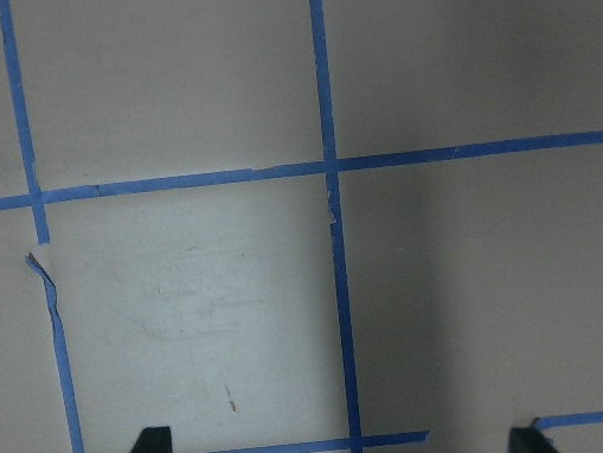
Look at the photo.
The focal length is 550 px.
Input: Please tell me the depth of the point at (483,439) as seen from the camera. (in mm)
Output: 477 millimetres.
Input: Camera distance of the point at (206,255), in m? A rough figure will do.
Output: 0.45 metres.
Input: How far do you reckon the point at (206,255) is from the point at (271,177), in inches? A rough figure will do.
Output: 3 inches.
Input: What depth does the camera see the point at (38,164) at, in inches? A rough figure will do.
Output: 17 inches.
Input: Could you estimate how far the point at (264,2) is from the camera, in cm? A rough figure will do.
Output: 43 centimetres.
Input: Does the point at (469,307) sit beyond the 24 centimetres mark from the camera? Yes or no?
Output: Yes.
